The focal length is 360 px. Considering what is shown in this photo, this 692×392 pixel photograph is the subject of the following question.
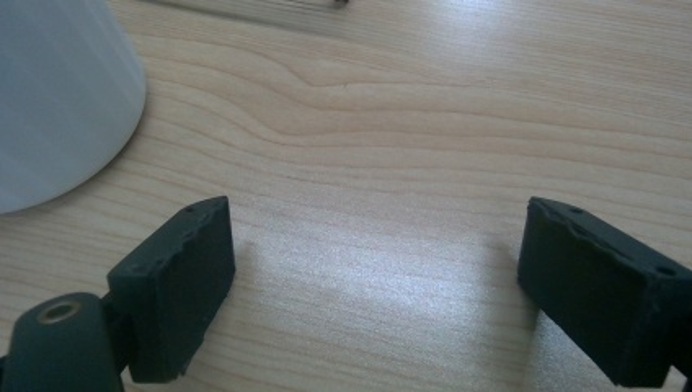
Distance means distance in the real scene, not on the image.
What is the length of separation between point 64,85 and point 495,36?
0.154 meters

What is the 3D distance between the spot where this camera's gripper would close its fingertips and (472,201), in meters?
0.032

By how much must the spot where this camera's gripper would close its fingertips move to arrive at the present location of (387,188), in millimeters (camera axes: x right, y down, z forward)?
(5, -11, 2)

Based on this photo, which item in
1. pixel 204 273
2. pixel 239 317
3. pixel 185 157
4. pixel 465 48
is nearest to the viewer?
pixel 204 273

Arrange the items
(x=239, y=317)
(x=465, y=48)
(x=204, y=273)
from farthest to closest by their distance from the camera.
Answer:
(x=465, y=48) → (x=239, y=317) → (x=204, y=273)

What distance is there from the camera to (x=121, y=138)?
0.380 feet

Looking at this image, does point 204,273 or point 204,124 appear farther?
point 204,124

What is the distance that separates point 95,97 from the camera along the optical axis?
0.102 meters

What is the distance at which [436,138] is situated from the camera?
0.408 ft

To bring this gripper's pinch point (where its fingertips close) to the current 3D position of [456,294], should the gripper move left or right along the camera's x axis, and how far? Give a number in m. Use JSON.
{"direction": "right", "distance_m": 0.022}

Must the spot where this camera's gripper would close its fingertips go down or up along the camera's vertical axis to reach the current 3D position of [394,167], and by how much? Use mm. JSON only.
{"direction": "up", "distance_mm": 18}

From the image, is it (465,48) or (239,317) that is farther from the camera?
(465,48)

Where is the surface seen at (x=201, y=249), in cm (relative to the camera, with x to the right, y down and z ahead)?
(-3.0, 1.1, 7.4)

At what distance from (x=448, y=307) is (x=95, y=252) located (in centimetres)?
10.4

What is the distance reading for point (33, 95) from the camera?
0.282 feet

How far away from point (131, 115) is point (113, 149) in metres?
0.013

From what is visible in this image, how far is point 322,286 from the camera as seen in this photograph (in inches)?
3.93

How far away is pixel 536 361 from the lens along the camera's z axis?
9.1cm

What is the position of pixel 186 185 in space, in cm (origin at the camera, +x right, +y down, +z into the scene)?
(-5.1, -0.4, 11.5)

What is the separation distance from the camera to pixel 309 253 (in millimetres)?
105

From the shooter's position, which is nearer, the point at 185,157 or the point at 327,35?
the point at 185,157

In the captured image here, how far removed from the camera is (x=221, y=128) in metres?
0.126

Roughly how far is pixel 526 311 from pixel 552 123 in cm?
7.0

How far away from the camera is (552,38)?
0.149 m

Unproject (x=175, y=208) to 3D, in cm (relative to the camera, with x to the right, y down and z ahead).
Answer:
(-5.3, 0.4, 11.1)

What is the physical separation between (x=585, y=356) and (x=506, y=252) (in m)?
0.032

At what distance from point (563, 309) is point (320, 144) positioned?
0.084 m
